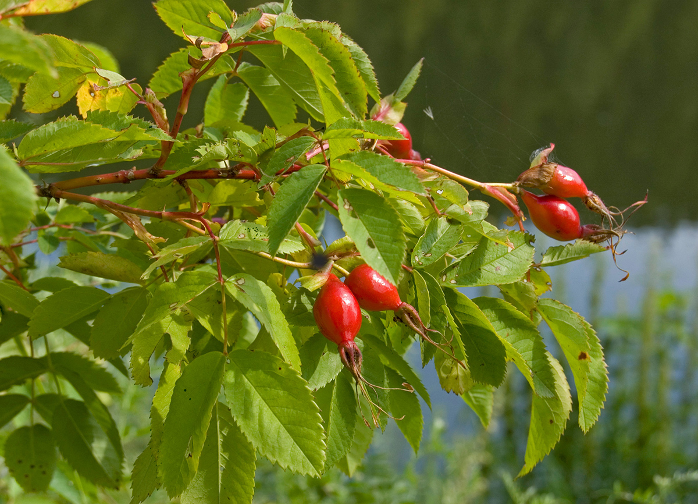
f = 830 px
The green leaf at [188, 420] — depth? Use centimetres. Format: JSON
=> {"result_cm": 22.7}
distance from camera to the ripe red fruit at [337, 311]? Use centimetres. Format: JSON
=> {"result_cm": 23.7}
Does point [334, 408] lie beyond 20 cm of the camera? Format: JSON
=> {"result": true}
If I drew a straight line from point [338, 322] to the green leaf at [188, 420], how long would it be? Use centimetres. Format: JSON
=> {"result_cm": 5.0}
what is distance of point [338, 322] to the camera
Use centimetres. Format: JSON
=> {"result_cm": 23.7}
